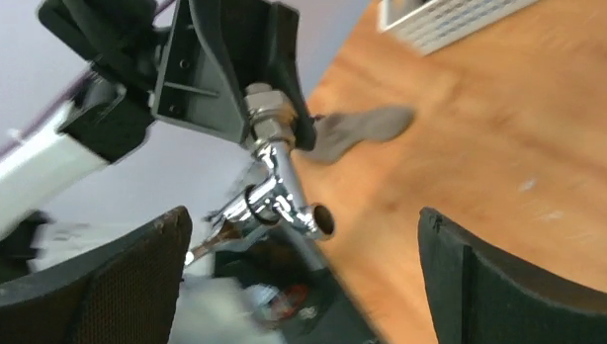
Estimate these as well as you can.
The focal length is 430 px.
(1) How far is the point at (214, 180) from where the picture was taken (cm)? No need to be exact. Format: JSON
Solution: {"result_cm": 86}
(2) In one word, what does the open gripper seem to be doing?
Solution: Reaching
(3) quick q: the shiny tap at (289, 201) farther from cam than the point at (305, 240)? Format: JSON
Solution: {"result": false}
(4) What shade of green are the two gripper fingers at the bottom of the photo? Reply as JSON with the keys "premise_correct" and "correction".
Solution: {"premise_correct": false, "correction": "The gripper fingers are black, not green."}
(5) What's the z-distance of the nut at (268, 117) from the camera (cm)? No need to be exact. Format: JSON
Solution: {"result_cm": 24}
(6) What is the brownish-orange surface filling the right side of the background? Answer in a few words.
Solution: A flat, wood-coloured surface
